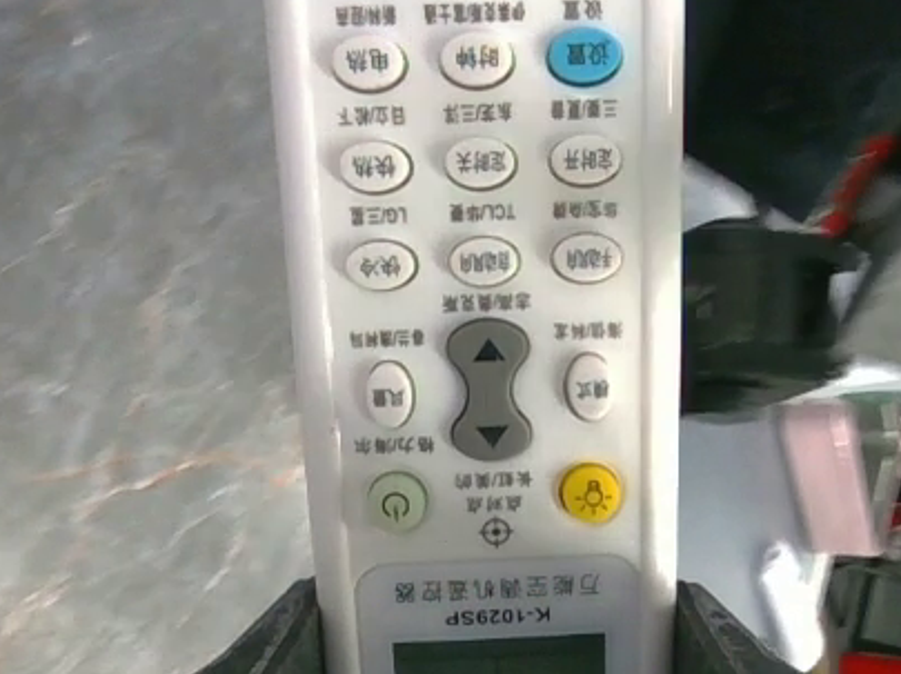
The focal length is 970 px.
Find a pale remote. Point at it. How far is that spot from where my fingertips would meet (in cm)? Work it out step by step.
Where the fingertips would meet: pixel (503, 593), depth: about 14.9 cm
Pale remote: pixel (477, 56), depth: about 11.2 cm
Forward = object depth - fingertip depth = 11.2 - 14.9 = -3.7 cm
Right of the fingertips: about -0.3 cm
Down from the fingertips: about -6.7 cm
Distance = sqrt(forward^2 + right^2 + down^2) = sqrt((-3.7)^2 + (-0.3)^2 + (-6.7)^2) = 7.7 cm
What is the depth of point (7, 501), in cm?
27.5
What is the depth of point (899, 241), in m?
0.09
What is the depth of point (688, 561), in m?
0.69
